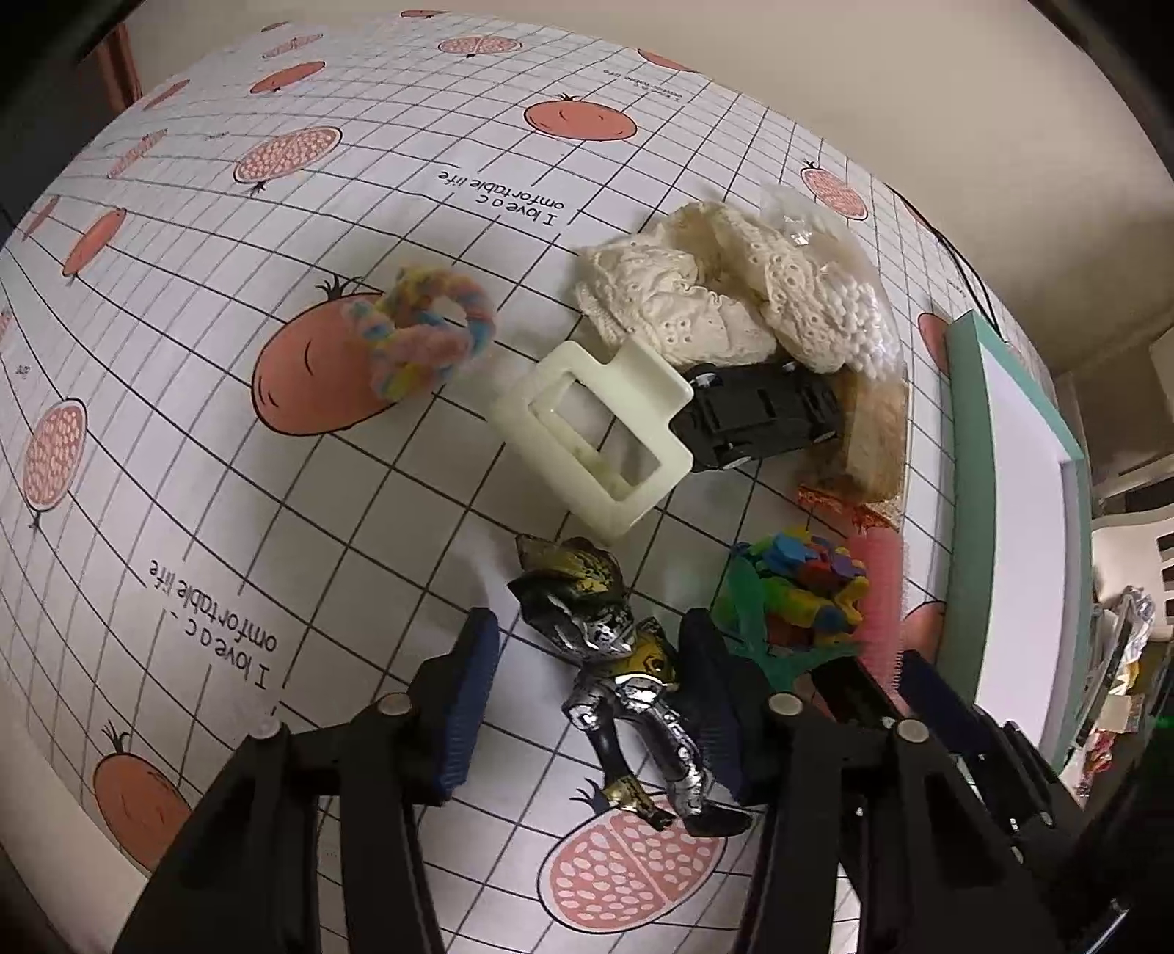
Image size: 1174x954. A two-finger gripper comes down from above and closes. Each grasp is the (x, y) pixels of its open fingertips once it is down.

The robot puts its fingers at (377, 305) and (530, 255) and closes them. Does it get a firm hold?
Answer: No

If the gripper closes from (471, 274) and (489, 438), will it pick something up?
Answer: No

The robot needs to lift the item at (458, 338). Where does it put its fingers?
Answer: [[332, 375], [517, 328]]

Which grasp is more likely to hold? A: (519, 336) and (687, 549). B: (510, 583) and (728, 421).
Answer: A

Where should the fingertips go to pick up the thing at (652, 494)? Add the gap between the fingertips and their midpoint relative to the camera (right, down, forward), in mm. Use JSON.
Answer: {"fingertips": [[505, 360], [685, 526]], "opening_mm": 73, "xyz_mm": [2, -19, 129]}

